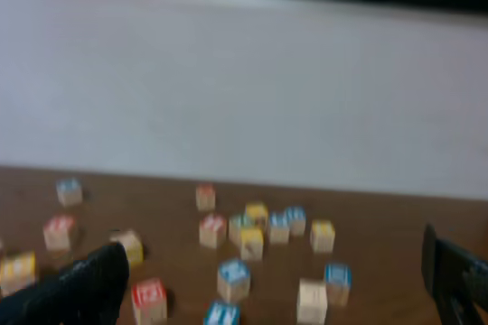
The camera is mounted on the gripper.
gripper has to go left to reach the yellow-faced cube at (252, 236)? Yep
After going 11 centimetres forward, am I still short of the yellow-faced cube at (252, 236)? Yep
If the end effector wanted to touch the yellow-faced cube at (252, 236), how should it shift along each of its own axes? 3.0 centimetres to the left; 20.0 centimetres down; 26.5 centimetres forward
